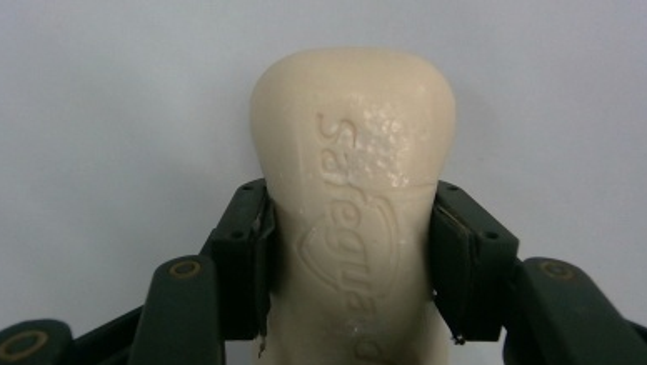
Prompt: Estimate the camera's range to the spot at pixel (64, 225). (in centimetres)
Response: Roughly 13.3 centimetres

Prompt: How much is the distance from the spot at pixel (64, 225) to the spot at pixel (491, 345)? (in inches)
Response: Roughly 6.7 inches

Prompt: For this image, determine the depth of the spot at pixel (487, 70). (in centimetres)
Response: Roughly 14.1 centimetres

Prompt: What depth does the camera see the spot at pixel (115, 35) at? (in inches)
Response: Roughly 5.3 inches

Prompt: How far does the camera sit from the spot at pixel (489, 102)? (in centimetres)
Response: Roughly 14.1 centimetres

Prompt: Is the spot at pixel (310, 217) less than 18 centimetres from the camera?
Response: Yes

